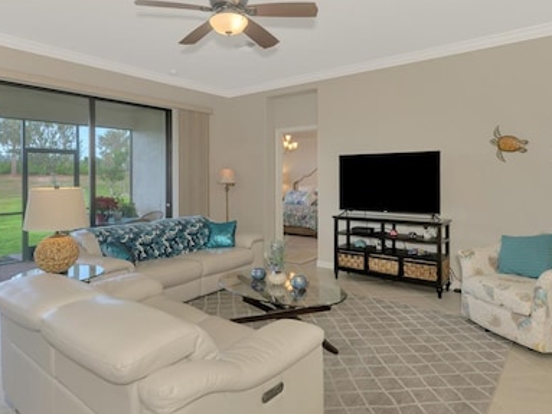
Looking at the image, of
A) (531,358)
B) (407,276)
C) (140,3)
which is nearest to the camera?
(140,3)

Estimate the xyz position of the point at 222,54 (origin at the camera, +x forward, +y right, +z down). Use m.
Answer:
(4.40, -0.66, -1.89)

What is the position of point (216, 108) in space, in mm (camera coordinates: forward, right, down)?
(6307, -1037, -1726)

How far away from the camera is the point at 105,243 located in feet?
12.5

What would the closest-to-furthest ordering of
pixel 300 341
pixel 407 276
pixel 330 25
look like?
pixel 300 341 < pixel 330 25 < pixel 407 276

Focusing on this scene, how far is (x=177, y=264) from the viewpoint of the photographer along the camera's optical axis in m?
3.97

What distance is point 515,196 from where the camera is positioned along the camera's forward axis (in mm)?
4125

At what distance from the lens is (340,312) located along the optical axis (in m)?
3.84

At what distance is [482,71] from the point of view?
4.15 metres

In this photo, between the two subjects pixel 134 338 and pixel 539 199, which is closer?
pixel 134 338

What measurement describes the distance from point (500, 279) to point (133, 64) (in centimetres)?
479

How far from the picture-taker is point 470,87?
13.9 feet

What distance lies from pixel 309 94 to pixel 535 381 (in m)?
4.40

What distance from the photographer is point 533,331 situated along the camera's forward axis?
9.76ft

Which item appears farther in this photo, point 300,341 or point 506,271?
point 506,271

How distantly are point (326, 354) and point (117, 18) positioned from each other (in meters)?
3.44

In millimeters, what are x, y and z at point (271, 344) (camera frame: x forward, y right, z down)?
(1678, -23, 579)

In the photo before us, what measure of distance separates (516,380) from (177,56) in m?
4.51

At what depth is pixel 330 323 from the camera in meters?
3.54

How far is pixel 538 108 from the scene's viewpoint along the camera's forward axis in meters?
3.91

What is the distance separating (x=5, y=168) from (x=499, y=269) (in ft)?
17.3

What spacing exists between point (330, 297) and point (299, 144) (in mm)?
7467

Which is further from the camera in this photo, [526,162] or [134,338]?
[526,162]
